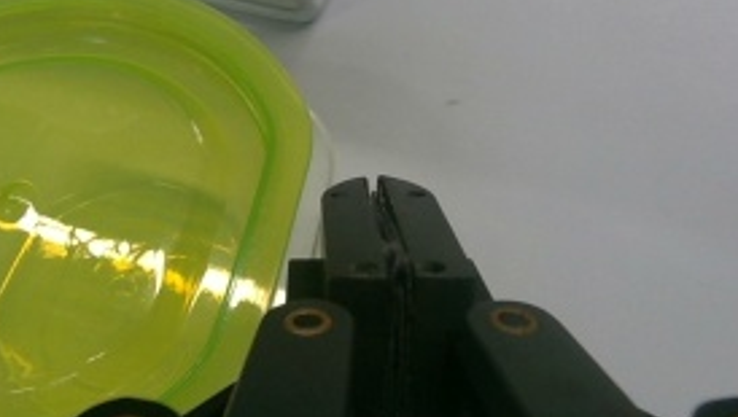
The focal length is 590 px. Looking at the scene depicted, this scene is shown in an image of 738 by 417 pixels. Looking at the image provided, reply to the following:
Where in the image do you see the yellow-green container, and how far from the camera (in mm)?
(6, 232), 159 mm

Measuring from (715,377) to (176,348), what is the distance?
0.428 feet

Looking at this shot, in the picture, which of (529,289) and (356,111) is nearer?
(529,289)

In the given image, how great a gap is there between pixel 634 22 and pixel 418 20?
7.0 centimetres

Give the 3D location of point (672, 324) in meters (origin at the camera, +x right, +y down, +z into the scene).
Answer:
(0.077, 0.029, 0.156)

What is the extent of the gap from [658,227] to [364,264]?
0.116 meters

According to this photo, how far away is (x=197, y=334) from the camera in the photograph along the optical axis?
0.445 ft

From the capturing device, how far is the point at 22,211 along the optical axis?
0.161 m

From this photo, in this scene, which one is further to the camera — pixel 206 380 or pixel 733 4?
pixel 733 4

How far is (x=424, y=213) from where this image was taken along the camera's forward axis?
0.096 metres

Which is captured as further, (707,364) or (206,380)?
(707,364)

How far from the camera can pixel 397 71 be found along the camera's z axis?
0.618 ft

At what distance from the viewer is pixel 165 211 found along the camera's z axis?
16.1 cm

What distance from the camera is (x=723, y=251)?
0.540 ft

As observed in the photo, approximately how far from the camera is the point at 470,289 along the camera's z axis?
0.080 m

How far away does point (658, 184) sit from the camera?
0.173m

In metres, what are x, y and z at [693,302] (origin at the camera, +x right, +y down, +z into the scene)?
(0.083, 0.024, 0.158)

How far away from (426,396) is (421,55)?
13.4 centimetres
